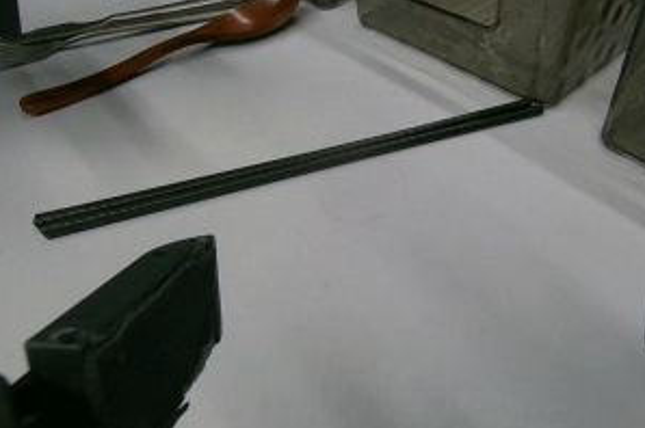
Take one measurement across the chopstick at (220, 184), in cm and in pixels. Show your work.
Physical span ≈ 24.4 cm
Edges: (38, 227), (541, 109)
Span in pixels = √((541 − 38)² + (227 − 109)²) = 517 px
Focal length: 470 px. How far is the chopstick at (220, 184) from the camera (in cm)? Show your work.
Depth = focal length × physical span / span in pixels = 470 × 24.4 / 517 = 22.2 cm
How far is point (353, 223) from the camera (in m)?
0.20
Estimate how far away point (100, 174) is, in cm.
23.6
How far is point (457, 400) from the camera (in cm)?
14.9
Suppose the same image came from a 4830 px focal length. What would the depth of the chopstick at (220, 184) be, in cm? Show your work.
Depth = focal length × physical span / span in pixels = 4830 × 24.4 / 517 = 228.0 cm
